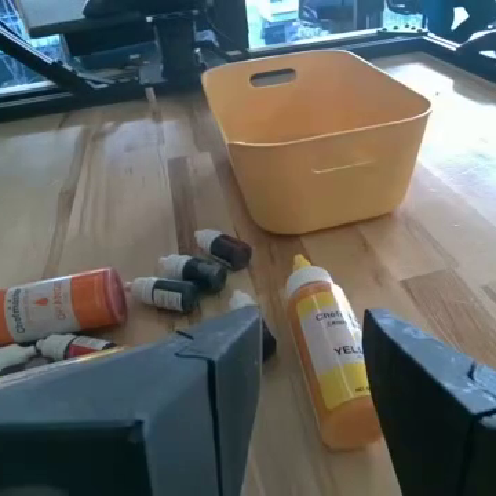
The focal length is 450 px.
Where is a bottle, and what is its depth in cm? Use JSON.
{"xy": [327, 331], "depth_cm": 20.7}
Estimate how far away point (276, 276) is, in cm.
29.5
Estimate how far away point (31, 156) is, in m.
0.495
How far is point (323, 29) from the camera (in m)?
3.095
